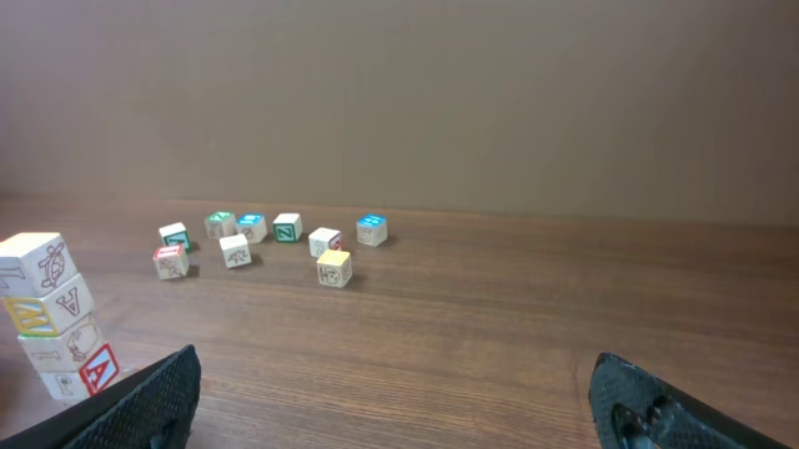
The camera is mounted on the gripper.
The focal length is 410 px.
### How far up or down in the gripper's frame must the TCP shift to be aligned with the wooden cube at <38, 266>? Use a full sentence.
The up/down offset of the wooden cube at <38, 266> from the tool axis, in the gripper frame, is 0.055 meters down.

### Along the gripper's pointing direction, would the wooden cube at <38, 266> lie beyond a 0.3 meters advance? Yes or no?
No.

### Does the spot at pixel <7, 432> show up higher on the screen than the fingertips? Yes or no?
No.

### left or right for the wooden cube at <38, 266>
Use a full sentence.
In the photo, the wooden cube at <38, 266> is found to the left of the gripper.

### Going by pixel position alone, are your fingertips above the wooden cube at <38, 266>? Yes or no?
No.

